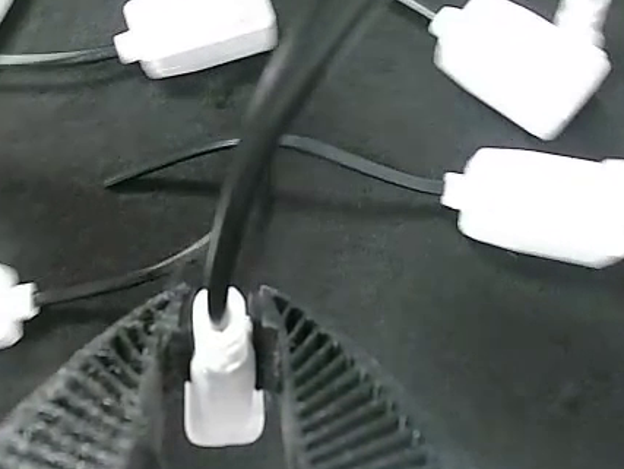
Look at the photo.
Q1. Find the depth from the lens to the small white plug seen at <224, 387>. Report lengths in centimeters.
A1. 12.3

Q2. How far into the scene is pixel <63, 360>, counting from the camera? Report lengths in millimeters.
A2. 226

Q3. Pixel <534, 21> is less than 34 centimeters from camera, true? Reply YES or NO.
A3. YES

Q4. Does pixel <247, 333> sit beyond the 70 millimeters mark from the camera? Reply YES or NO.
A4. YES

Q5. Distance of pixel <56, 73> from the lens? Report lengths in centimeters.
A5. 25.6

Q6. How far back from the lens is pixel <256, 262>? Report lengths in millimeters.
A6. 234

